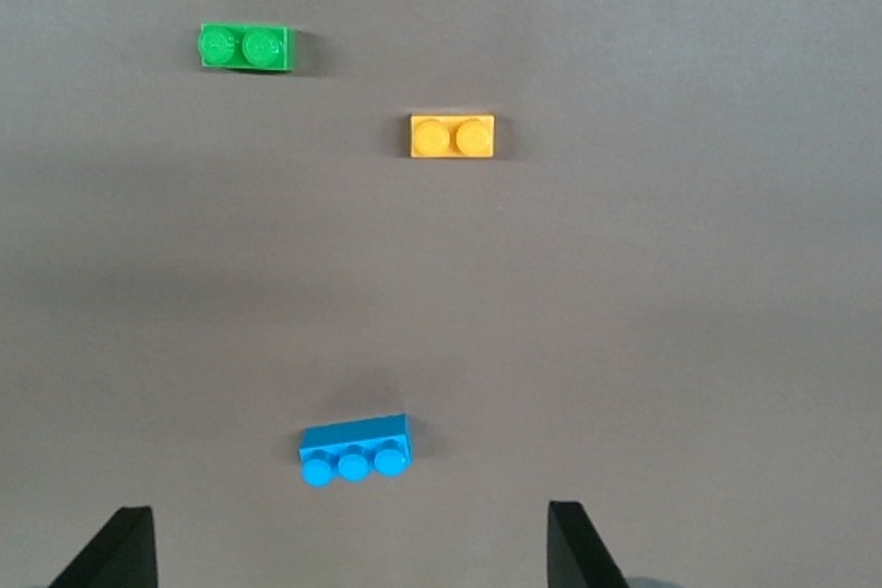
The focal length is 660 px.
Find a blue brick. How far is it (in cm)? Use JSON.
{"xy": [354, 446], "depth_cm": 58.0}
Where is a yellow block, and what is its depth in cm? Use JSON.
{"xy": [438, 137], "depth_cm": 49.3}
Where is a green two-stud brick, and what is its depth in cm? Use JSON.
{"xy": [226, 45], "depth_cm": 47.1}
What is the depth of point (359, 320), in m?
0.582
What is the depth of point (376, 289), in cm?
57.4
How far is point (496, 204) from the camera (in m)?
0.550
